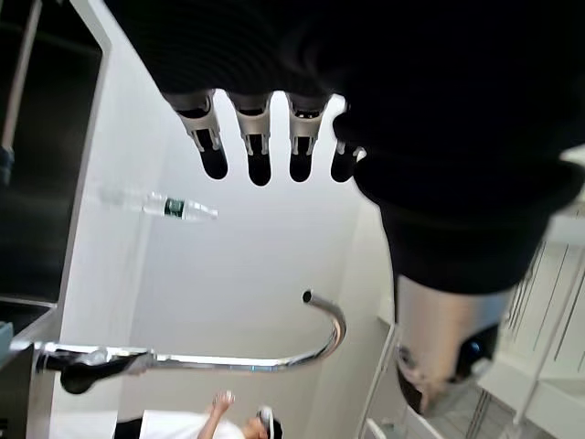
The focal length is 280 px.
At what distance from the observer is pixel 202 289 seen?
122.3 cm

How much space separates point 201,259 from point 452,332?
4.024 ft

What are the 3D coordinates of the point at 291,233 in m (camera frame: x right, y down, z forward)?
(-0.038, -0.005, 1.309)

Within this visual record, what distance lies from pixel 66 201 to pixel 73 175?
3.5 cm

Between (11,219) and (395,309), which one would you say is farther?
(11,219)

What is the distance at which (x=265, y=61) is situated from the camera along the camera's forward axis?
0.201 ft

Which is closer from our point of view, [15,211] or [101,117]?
[15,211]

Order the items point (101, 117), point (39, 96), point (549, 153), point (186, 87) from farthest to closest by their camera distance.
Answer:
point (101, 117) > point (39, 96) > point (186, 87) > point (549, 153)

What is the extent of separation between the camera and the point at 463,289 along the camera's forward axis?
2.40 inches

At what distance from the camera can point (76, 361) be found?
332 millimetres

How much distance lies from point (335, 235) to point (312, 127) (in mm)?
1235

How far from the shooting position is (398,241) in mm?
63

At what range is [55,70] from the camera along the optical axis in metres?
0.333

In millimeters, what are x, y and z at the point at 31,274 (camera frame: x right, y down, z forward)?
(-340, 51, 356)

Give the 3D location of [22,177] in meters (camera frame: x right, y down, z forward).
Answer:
(-0.332, -0.068, 0.336)

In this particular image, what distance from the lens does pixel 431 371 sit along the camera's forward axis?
7.8 centimetres

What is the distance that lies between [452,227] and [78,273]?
22.10 inches

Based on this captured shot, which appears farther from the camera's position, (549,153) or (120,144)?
(120,144)

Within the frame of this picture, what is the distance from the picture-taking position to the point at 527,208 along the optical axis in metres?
0.047

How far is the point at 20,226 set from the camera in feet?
1.126

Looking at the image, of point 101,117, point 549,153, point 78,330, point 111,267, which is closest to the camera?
point 549,153

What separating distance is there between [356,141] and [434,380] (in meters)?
0.068

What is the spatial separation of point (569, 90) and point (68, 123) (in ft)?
1.518
